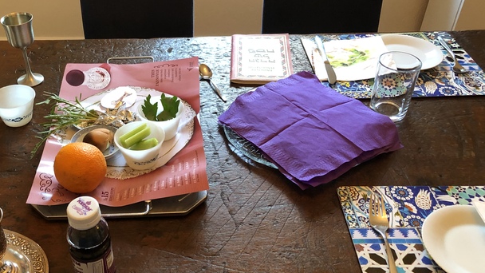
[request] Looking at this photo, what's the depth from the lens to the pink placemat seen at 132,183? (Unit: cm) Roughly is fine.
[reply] ~108 cm
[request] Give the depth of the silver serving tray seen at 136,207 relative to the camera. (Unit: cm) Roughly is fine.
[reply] ~104 cm
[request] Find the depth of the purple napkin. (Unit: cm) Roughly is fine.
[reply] ~113 cm
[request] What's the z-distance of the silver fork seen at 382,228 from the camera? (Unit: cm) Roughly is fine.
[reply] ~100 cm
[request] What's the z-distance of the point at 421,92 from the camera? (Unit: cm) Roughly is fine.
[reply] ~123 cm
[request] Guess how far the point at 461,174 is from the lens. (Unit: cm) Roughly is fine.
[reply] ~107 cm
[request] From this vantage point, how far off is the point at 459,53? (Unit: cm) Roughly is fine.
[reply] ~132 cm
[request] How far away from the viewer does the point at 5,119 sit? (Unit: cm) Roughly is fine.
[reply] ~119 cm
